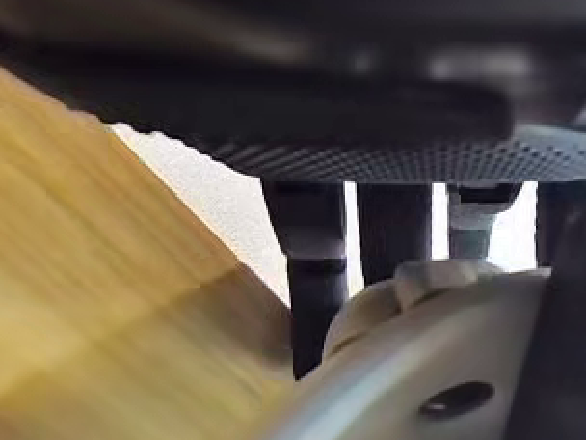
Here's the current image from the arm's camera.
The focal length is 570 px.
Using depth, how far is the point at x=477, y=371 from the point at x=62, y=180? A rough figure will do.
115 mm.
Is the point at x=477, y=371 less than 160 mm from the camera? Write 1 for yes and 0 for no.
1
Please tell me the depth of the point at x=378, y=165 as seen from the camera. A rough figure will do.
78 mm.
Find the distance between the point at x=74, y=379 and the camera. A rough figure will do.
163 mm.
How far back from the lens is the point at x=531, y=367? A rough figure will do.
65 mm.
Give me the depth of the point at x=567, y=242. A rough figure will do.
60 mm.
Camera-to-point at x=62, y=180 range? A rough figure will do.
155 mm.
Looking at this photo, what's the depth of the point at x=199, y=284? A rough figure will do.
170 mm.
